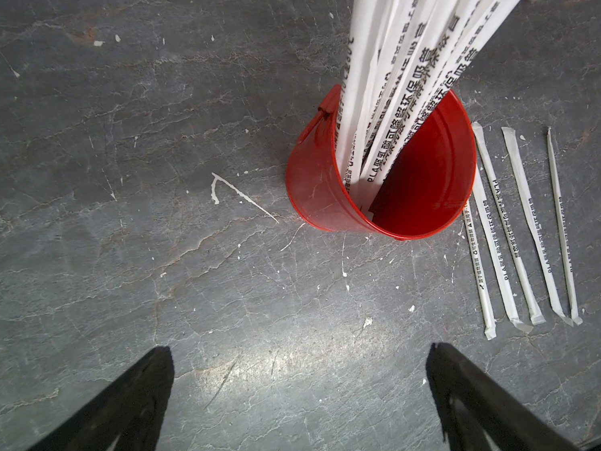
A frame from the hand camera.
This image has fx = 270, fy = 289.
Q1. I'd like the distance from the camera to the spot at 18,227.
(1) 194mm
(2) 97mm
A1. 1

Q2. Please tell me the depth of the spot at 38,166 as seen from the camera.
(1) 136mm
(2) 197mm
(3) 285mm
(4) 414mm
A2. 2

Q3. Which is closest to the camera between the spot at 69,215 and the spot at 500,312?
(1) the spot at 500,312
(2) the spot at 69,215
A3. 2

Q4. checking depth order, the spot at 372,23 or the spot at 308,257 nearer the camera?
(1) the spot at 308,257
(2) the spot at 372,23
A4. 2

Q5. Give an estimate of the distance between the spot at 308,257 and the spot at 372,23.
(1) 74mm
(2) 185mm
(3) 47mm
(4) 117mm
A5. 2

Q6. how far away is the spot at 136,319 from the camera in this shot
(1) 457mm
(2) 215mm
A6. 2

